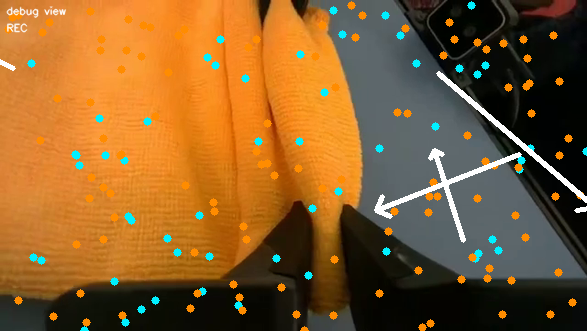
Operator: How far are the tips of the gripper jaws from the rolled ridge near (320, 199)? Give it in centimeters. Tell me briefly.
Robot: 1.3 cm.
